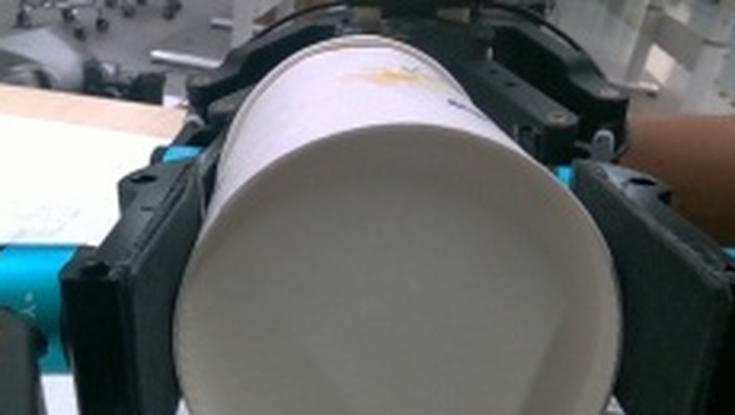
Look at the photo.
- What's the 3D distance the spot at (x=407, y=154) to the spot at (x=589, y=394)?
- Estimated: 3.9 centimeters.
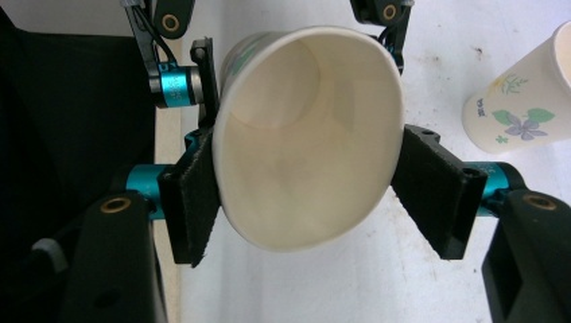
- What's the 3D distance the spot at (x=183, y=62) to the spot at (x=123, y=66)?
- Estimated: 14.5 centimeters.
